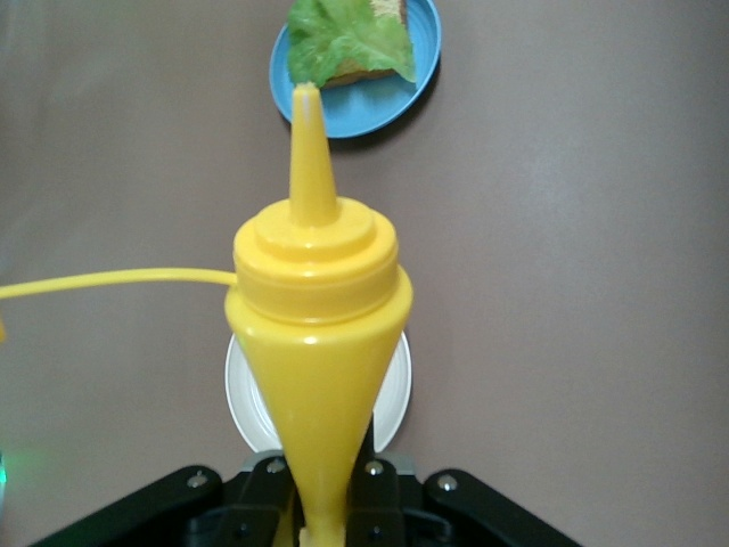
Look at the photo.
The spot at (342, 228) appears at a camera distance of 9 cm.
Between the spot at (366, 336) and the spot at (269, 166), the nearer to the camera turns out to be the spot at (366, 336).
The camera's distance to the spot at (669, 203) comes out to 38 cm.
